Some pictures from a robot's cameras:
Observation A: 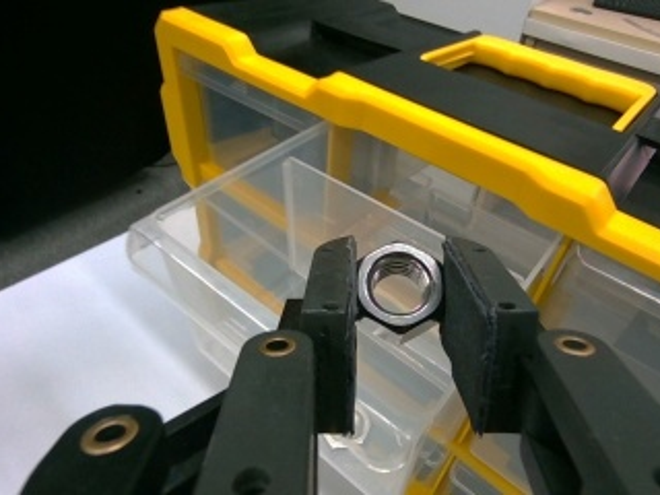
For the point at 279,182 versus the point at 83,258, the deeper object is the point at 83,258.
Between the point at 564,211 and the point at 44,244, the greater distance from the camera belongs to the point at 44,244.
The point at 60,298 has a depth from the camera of five hundred ten millimetres.
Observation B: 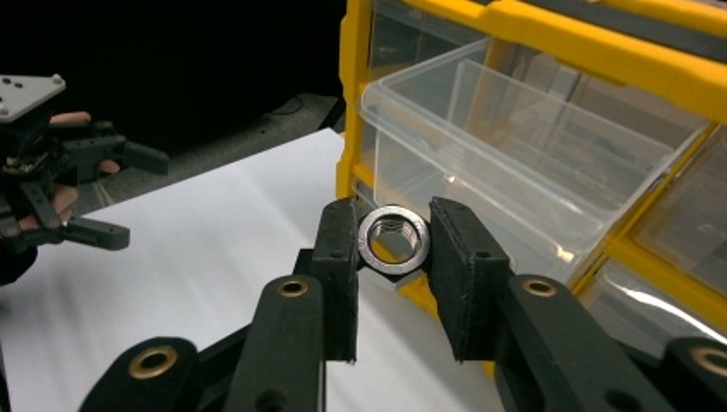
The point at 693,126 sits one hundred seventy-four millimetres from the camera.
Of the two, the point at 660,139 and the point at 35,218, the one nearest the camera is the point at 660,139.
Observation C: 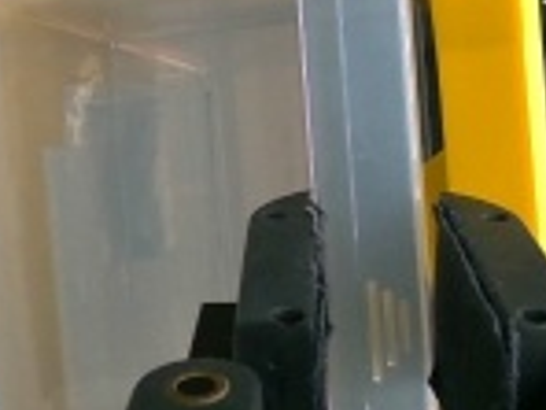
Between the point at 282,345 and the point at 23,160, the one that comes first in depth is the point at 282,345.
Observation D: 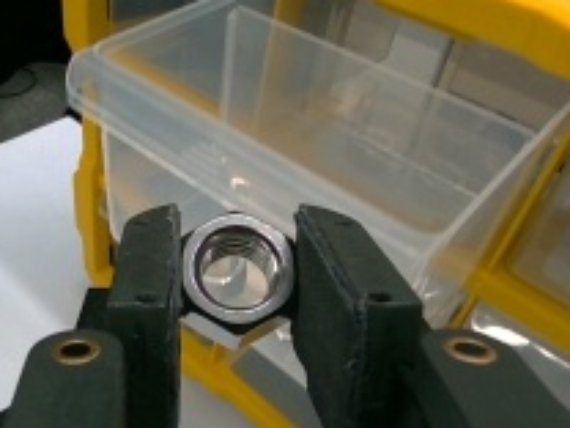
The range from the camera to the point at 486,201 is one hundred fifty-one millimetres.
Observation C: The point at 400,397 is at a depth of ninety-four millimetres.
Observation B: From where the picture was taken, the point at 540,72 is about two hundred twenty-eight millimetres away.
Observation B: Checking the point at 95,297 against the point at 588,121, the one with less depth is the point at 588,121.
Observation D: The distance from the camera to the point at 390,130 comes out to two hundred twelve millimetres.
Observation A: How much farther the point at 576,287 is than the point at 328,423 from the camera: eighty-nine millimetres.
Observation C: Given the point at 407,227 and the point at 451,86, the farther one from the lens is the point at 451,86.
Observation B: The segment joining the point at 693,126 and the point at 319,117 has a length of one thousand seven hundred thirty-seven millimetres.
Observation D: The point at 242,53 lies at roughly two hundred thirty millimetres from the camera.
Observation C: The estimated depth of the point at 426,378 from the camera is ninety-four millimetres.
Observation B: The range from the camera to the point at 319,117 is one thousand eight hundred twenty-six millimetres.
